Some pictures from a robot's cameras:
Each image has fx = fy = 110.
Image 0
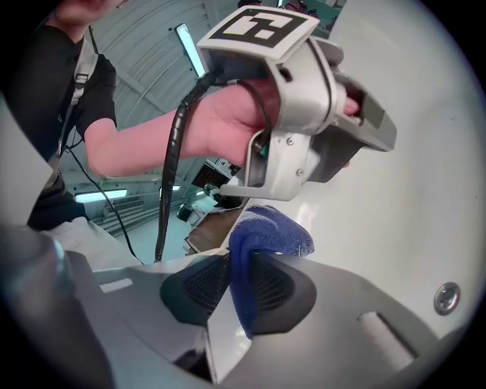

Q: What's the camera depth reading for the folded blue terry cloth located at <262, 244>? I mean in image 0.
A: 0.081 m.
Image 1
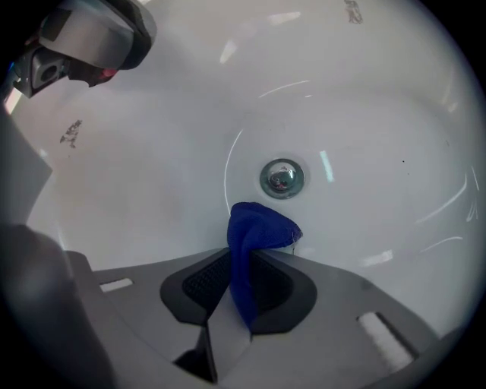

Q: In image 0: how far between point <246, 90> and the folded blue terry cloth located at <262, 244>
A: 0.122 m.
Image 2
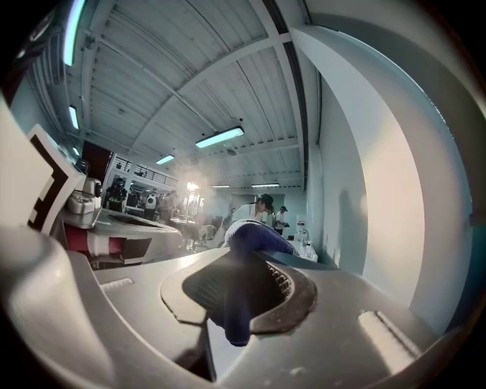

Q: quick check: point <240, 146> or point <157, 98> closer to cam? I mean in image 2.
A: Point <157, 98>.
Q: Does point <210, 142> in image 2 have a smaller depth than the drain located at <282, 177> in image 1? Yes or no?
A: No.
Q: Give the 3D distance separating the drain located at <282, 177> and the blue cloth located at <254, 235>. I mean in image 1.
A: 0.103 m.
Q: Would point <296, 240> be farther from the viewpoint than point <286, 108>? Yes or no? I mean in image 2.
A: Yes.
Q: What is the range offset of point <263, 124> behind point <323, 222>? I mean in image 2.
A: 0.649 m.
